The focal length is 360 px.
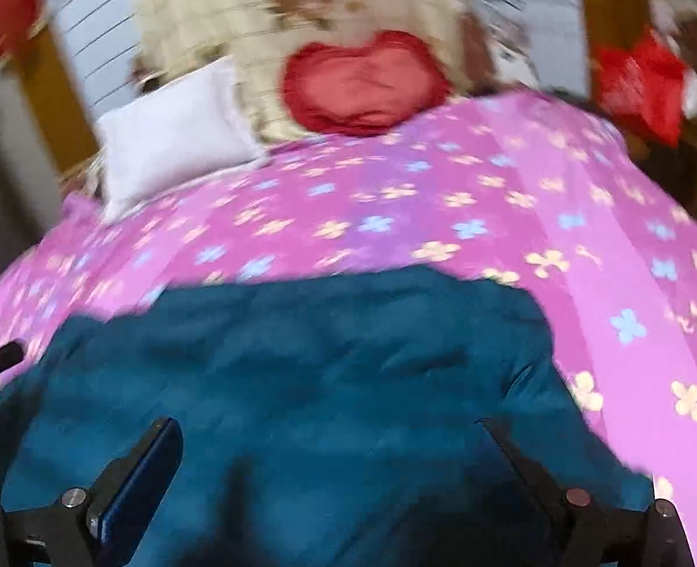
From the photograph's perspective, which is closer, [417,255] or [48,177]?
[417,255]

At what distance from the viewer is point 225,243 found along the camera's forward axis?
48.6 cm

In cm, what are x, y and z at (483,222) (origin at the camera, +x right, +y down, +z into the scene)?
(16.2, -7.5, 40.4)

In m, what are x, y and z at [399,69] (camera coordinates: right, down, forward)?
(0.152, -0.595, 0.857)

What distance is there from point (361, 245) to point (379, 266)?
4.8 centimetres

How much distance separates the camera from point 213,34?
2.602 feet

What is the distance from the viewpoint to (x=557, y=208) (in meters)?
0.40

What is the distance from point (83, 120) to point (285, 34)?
896 mm

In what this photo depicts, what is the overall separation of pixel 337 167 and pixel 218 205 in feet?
0.74

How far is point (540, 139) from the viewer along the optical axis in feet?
1.83

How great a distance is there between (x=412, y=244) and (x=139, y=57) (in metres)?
1.00

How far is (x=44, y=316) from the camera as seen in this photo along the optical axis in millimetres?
474

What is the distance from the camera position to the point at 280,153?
0.83 meters

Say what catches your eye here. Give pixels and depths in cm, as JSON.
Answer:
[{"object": "pink sheet", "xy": [517, 199], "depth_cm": 43.3}]

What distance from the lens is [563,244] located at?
13.55 inches

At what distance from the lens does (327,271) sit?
38.4cm

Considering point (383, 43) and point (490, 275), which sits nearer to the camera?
point (490, 275)

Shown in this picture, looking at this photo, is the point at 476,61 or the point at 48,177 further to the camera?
the point at 48,177
